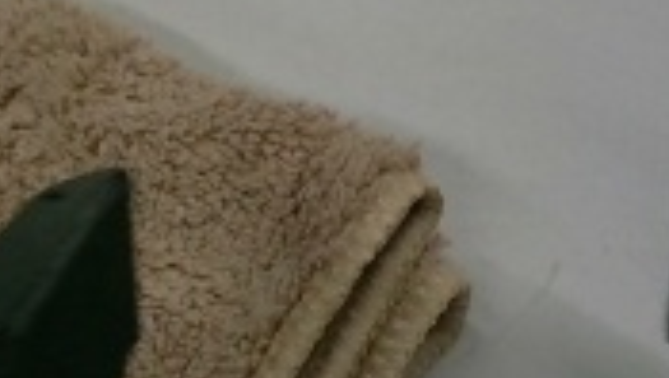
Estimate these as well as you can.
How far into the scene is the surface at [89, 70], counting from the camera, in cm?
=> 15.2cm
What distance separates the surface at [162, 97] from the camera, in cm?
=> 14.9cm
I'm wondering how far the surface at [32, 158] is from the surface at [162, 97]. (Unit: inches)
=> 1.1in
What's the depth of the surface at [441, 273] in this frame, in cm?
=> 12.4cm
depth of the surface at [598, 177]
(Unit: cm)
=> 14.5cm
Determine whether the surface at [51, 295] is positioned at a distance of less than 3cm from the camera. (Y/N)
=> N
